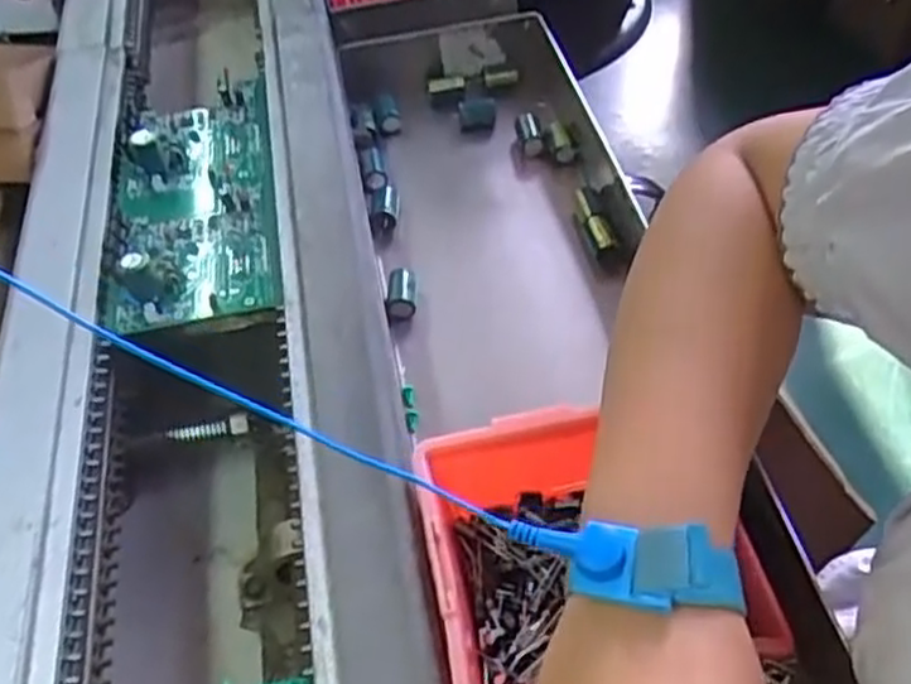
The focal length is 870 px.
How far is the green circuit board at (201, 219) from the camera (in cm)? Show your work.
Edge pixels: (238, 82), (238, 314)
Real size ≈ 13.8 cm
Size in pixels = 314 − 82 = 232 px
Depth = focal length × real size ÷ size in pixels = 870 × 13.8 ÷ 232 = 51.8 cm
